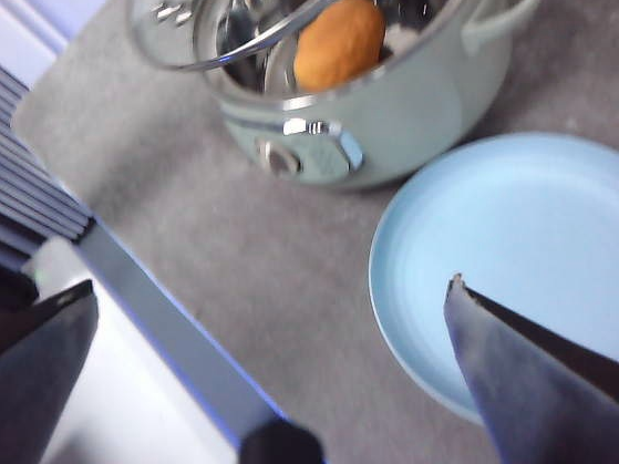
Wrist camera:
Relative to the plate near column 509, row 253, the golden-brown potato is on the left in the image.
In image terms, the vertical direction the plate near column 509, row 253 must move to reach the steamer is up.
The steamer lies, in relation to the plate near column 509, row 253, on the left side of it in the image.
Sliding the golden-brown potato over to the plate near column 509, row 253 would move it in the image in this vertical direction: down.
